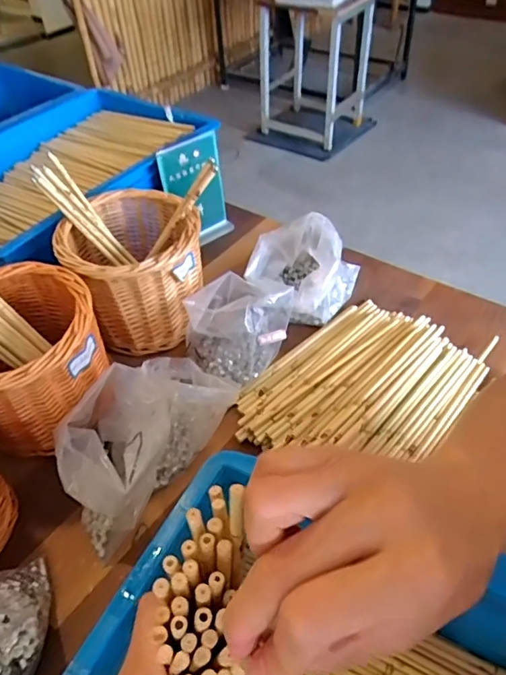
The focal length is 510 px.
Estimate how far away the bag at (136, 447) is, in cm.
53.5
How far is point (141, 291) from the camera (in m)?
0.58
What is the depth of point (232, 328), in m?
0.57
